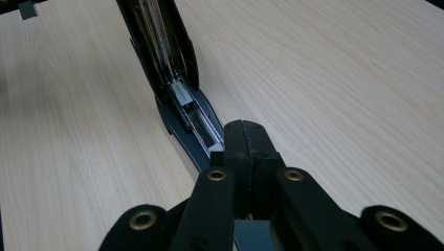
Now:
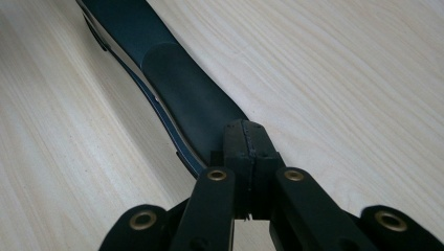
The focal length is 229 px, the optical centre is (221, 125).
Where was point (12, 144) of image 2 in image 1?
[75, 226]
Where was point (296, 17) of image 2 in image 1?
[359, 117]
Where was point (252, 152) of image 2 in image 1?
on the gripper
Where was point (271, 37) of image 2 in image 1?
[334, 136]
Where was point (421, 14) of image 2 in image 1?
out of view
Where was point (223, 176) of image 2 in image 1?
on the gripper
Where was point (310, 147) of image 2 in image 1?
out of view
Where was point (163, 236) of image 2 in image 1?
on the gripper
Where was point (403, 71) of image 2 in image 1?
out of view
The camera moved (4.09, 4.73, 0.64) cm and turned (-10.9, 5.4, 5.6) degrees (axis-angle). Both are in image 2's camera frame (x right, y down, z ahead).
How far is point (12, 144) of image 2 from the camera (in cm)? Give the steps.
Same point in image 1: (75, 226)
Lens distortion: small
With the camera's turn undone = (75, 226) rotated by (10.9, -5.4, -5.6) degrees = (63, 196)
Disparity in y = 196 − 144 = 52 px
Pixels from centre = 196 − 125 = 71 px
Depth = (focal length × move down − pixels from centre × move ahead) ÷ disparity = (229 × 4.73 − 71 × 0.64) ÷ 52 = (1083.17 − 45.44) ÷ 52 = 1037.73 ÷ 52 = 20.0 cm
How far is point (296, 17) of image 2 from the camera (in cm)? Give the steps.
Same point in image 1: (359, 117)
Lens distortion: small
With the camera's turn undone = (359, 117) rotated by (10.9, -5.4, -5.6) degrees = (331, 62)
Disparity in y = 62 − 17 = 45 px
Pixels from centre = 62 − 125 = -63 px
Depth = (focal length × move down − pixels from centre × move ahead) ÷ disparity = (229 × 4.73 − (-63) × 0.64) ÷ 45 = (1083.17 − (-40.32)) ÷ 45 = 1123.49 ÷ 45 = 25.0 cm
